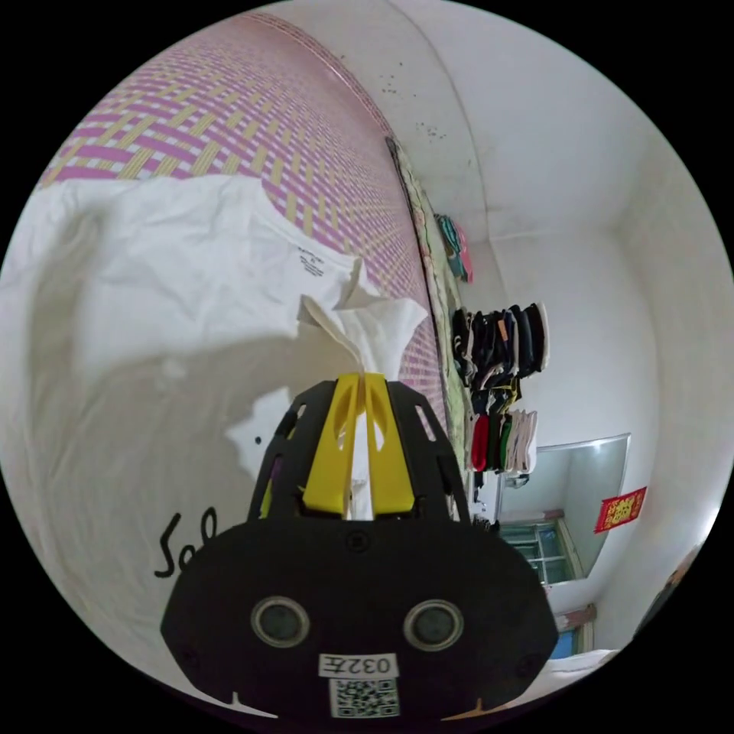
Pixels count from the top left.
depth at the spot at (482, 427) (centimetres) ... 105.6
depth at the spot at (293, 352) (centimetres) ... 22.2
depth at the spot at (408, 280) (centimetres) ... 71.8
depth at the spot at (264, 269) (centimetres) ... 19.4
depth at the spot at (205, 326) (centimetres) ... 13.9
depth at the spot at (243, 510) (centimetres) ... 14.4
